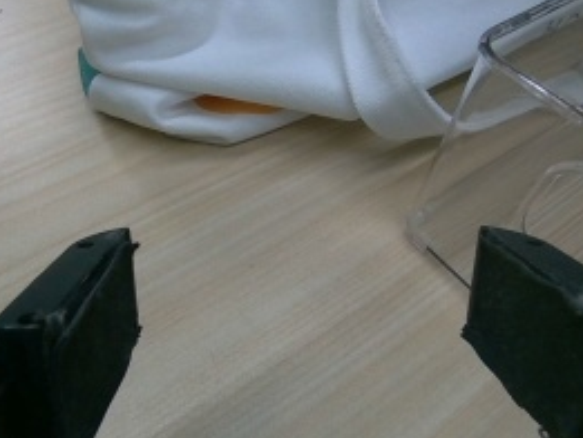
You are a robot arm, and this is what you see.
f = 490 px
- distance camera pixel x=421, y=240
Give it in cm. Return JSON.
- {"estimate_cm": 18.4}
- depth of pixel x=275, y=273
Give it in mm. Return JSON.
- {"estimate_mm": 173}
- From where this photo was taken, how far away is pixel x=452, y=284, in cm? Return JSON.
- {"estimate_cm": 17.8}
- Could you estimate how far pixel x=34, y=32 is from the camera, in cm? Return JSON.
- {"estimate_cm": 24.8}
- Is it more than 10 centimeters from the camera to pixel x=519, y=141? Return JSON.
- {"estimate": true}
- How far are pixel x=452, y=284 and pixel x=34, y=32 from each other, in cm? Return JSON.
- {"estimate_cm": 23.9}
